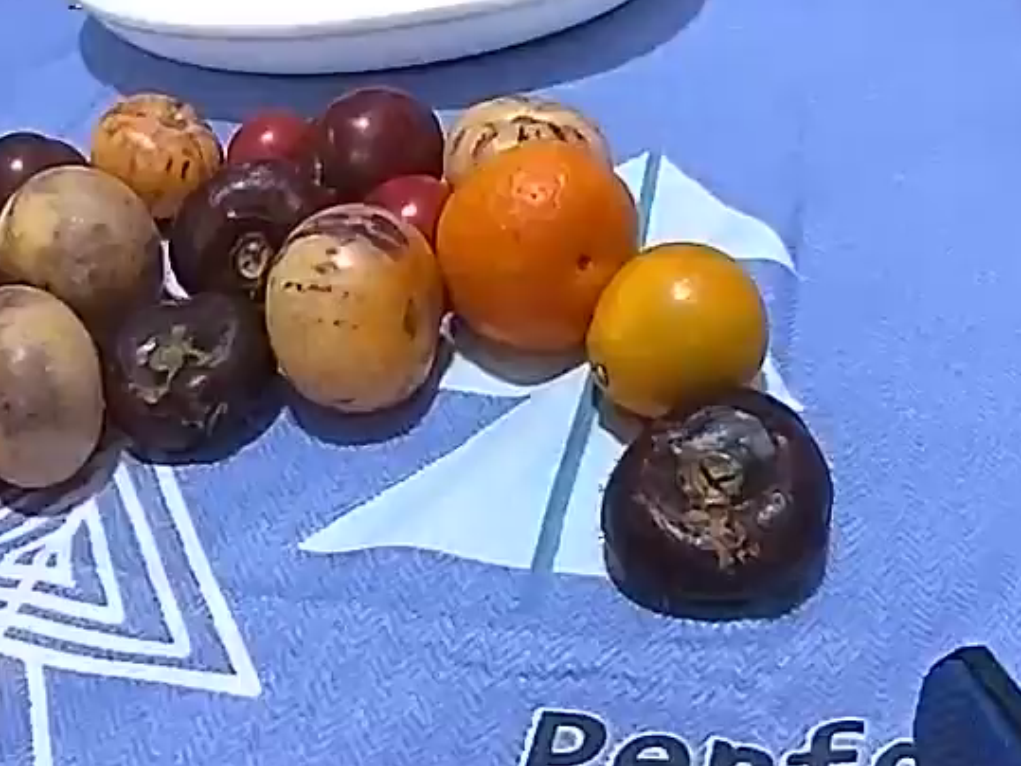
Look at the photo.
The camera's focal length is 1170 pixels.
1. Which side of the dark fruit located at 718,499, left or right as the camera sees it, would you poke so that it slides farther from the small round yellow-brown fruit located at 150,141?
left
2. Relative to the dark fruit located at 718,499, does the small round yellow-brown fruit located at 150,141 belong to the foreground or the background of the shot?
the background
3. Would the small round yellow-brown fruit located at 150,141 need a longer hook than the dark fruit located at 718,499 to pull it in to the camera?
yes
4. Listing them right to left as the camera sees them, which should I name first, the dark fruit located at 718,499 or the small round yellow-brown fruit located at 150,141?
the dark fruit
